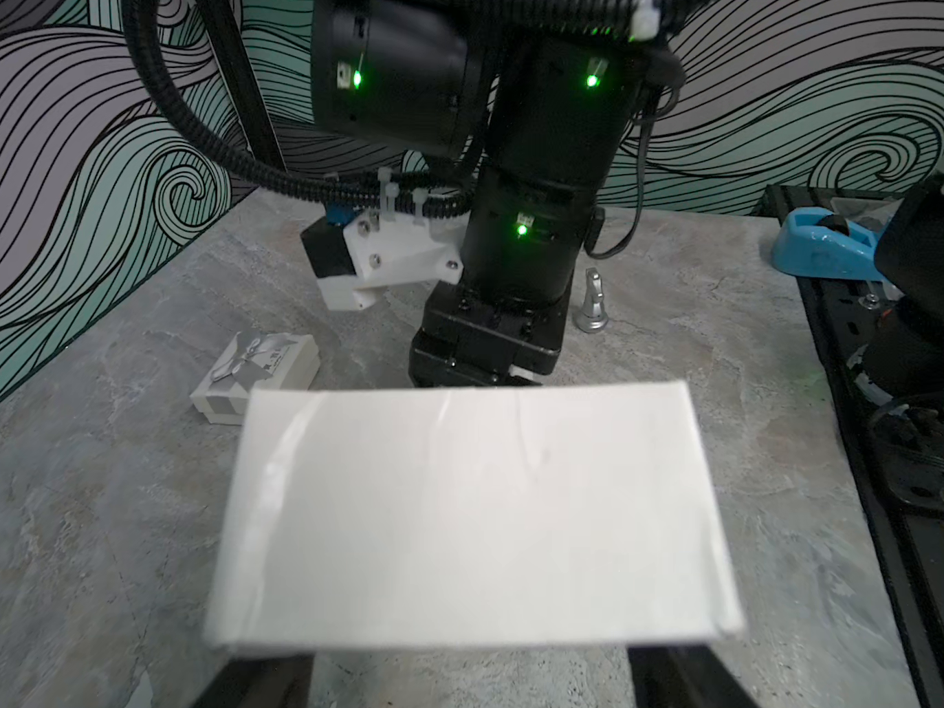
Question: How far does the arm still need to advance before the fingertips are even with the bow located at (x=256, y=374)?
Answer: ~0.257 m

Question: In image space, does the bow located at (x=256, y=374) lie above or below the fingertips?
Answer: Above

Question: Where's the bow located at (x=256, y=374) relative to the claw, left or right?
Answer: Left

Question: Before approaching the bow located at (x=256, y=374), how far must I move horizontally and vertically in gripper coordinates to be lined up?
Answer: Left: 0.174 m and down: 0.108 m

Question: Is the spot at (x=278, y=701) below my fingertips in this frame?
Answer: Yes

